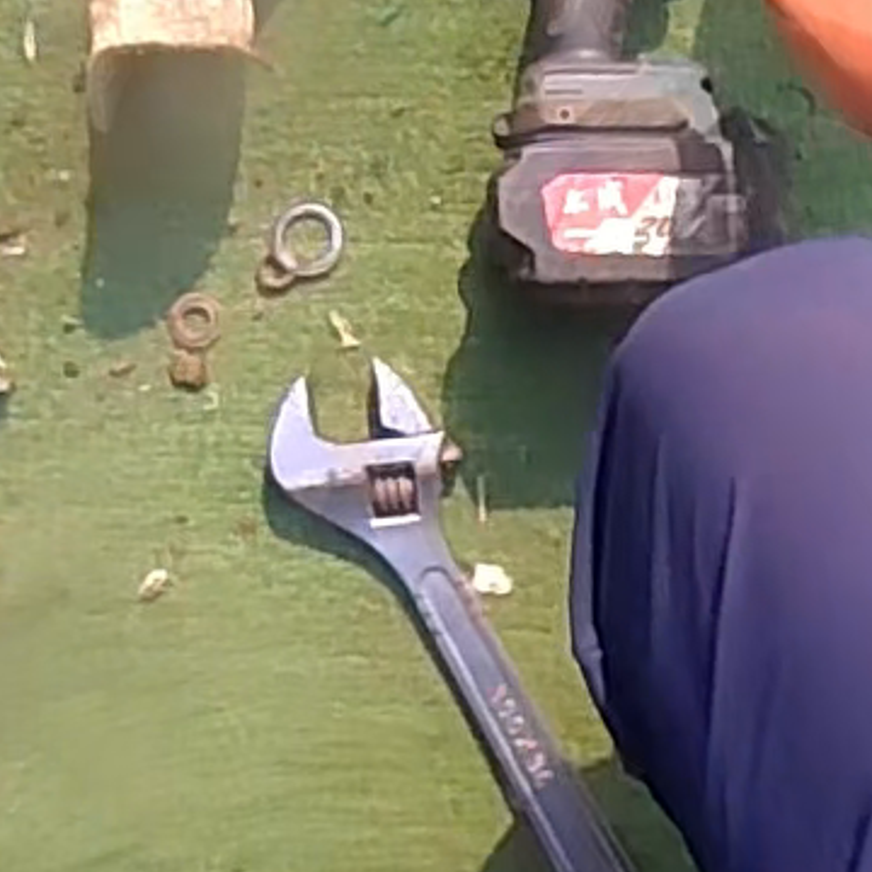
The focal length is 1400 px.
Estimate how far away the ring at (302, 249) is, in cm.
63.1
